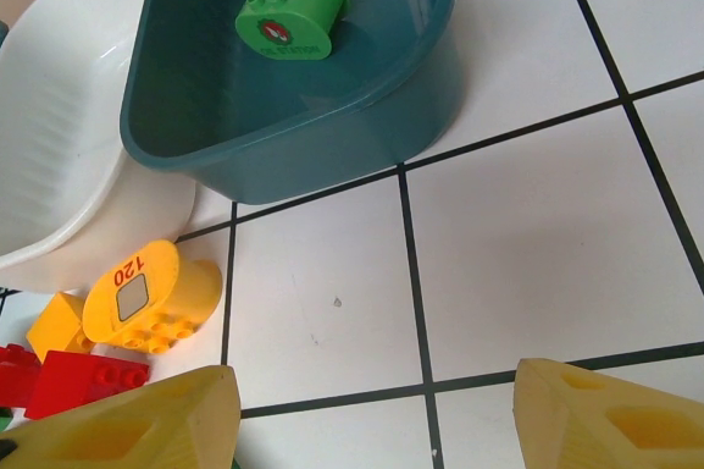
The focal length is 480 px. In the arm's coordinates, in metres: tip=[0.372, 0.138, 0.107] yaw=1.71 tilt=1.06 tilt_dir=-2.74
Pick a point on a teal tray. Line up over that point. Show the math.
Teal tray: at (341, 121)
Spot straight below the gripper: (491, 436)
Error right in the image ~ -0.025 m
Error up in the image ~ 0.103 m
Image right, in the arm's axes = (cos(yaw), sin(yaw)) = (cos(1.71), sin(1.71)) = (-0.139, 0.990)
Image up, in the arm's axes = (-sin(yaw), cos(yaw)) = (-0.990, -0.139)
Move = error right * image right + error up * image up = -0.025 * (-0.139, 0.990) + 0.103 * (-0.990, -0.139) = (-0.098, -0.039) m
Goal = tip + move = (0.372, 0.138) + (-0.098, -0.039) = (0.274, 0.099) m
Distance to move = sqrt((-0.098)**2 + (-0.039)**2) = 0.105 m
Lined up already (within 0.02 m)? 0.105 >= 0.02, so no
